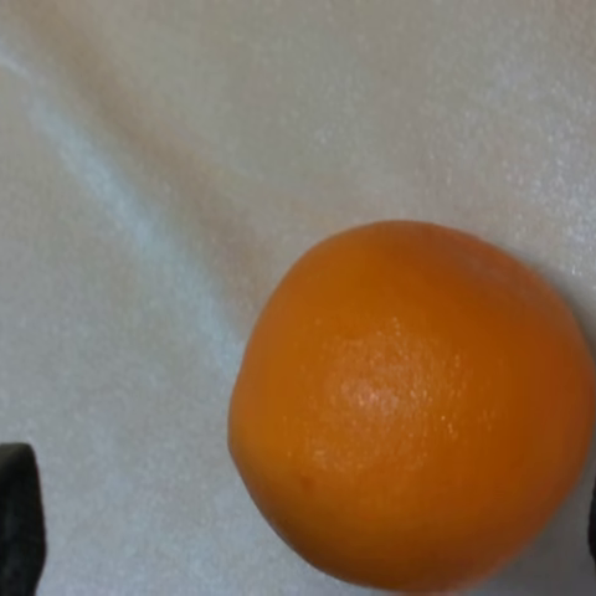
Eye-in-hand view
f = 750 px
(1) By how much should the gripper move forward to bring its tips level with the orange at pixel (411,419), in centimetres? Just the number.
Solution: 1.7
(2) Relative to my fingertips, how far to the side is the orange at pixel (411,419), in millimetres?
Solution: right 19
